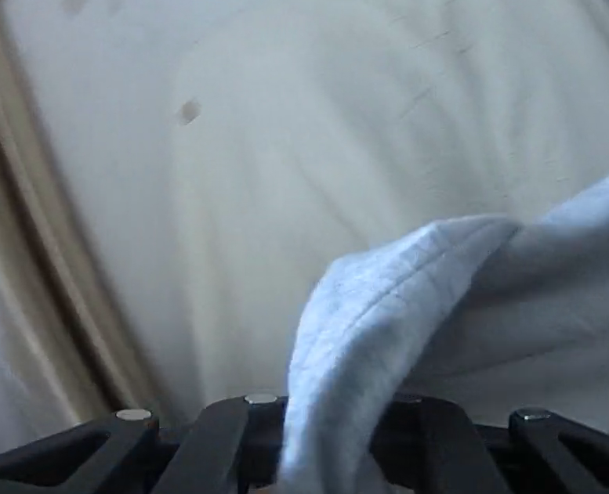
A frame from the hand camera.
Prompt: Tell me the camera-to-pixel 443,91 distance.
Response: approximately 0.807 m

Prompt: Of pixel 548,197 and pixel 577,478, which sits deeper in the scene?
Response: pixel 548,197

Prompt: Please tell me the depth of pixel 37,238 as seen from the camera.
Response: approximately 1.133 m

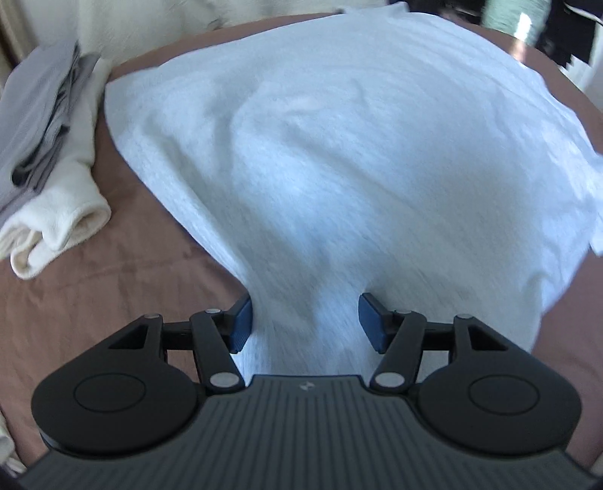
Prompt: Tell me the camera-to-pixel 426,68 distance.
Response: approximately 0.297 m

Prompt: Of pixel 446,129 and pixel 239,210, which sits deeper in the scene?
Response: pixel 446,129

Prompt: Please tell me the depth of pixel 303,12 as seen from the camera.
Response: approximately 0.518 m

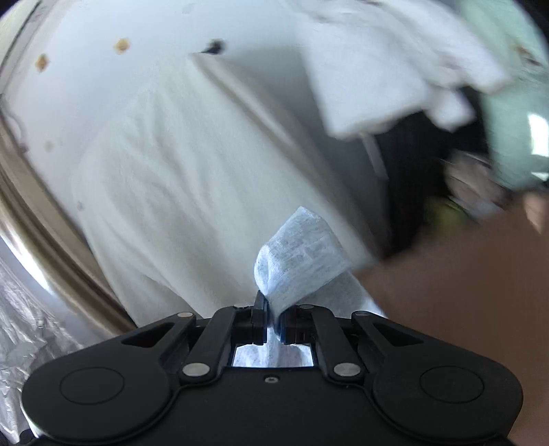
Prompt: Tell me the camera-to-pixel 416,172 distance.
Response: approximately 0.556 m

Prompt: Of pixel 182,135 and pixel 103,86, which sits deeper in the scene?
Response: pixel 103,86

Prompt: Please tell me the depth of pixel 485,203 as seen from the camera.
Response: approximately 0.548 m

